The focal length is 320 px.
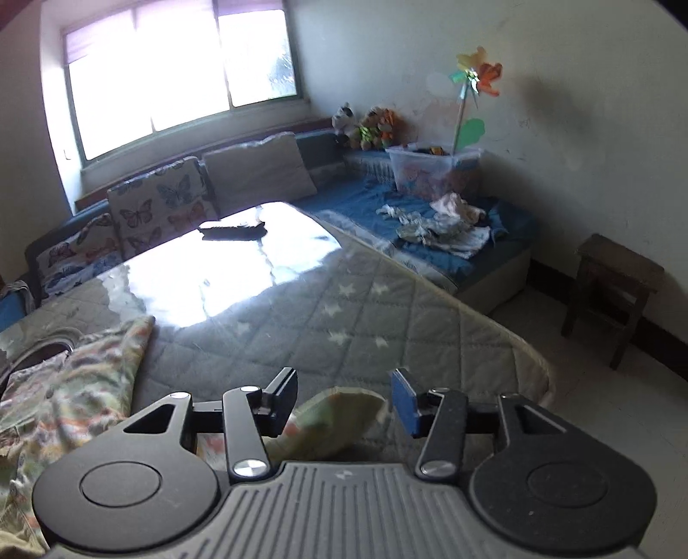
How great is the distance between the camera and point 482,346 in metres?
0.271

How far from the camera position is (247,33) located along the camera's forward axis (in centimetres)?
203.7

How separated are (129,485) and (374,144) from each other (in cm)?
208.6

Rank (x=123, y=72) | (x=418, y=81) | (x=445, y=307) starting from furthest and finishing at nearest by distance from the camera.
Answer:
1. (x=123, y=72)
2. (x=418, y=81)
3. (x=445, y=307)

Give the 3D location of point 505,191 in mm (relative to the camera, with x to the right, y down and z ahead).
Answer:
(749, -491, 1293)

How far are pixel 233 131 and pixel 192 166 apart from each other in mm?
953

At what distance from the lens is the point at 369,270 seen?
409 mm

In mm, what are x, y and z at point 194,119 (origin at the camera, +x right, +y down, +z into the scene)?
(-1266, -1508, 2179)

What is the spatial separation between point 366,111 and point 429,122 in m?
0.598

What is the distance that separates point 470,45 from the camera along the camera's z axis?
1042mm

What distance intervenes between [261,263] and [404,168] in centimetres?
122.5

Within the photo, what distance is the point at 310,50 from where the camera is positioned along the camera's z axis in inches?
82.86

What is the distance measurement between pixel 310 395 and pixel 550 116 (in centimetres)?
134.7

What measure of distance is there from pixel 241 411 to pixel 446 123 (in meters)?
1.751

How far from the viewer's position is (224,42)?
1.990 metres

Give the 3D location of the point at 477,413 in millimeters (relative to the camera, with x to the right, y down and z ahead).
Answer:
(40, 35, 86)

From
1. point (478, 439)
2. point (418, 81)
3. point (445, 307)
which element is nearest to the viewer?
point (478, 439)

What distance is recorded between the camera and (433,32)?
3.827 feet

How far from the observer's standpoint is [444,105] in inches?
54.58

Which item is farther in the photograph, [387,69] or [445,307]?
[387,69]

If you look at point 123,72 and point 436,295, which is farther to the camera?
point 123,72

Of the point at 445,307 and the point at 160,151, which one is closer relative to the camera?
the point at 445,307

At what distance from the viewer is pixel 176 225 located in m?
1.610
